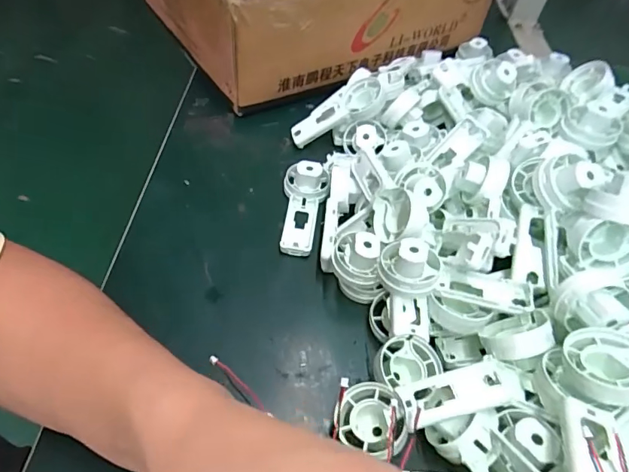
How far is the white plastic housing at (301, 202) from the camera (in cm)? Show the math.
Opposite edges: (307, 160), (301, 257)
Physical size ≈ 8.0 cm
Size in pixels = √((307 − 301)² + (257 − 160)²) = 97 px
Focal length ≈ 470 px
Distance = focal length × physical size / size in pixels = 470 × 8.0 / 97 = 38.8 cm
